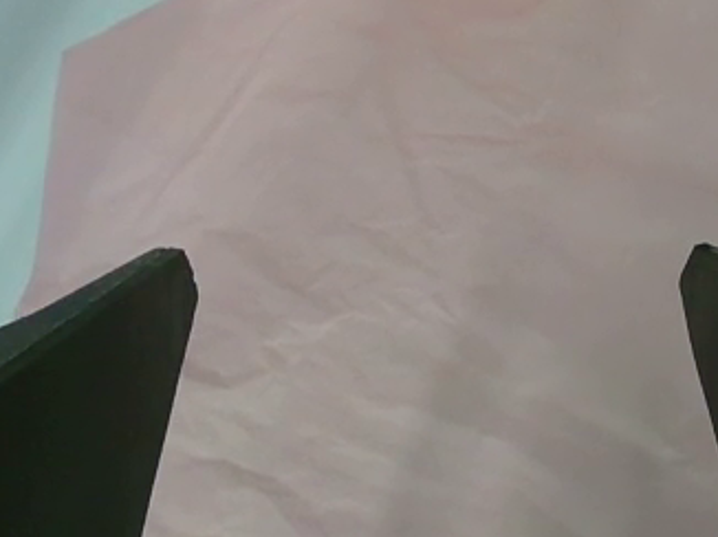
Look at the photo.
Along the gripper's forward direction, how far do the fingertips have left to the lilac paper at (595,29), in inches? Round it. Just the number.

11

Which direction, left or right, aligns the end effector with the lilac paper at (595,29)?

right

